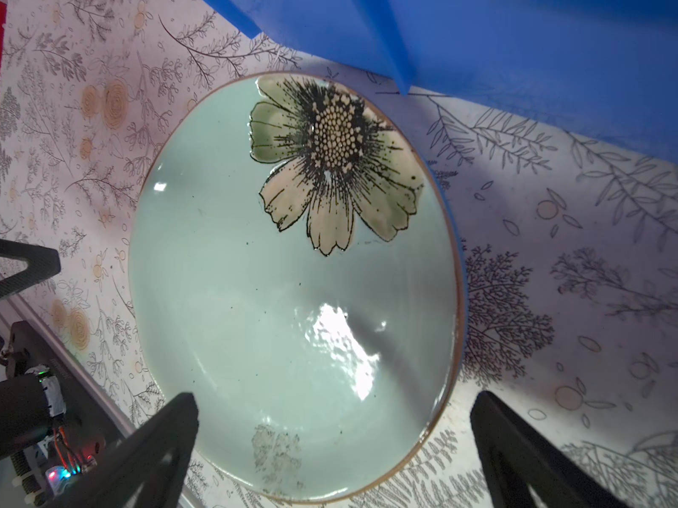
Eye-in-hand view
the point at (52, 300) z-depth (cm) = 30
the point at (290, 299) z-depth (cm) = 15
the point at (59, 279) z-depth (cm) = 29
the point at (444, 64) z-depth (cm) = 10
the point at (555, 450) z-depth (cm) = 7
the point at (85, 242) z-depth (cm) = 27
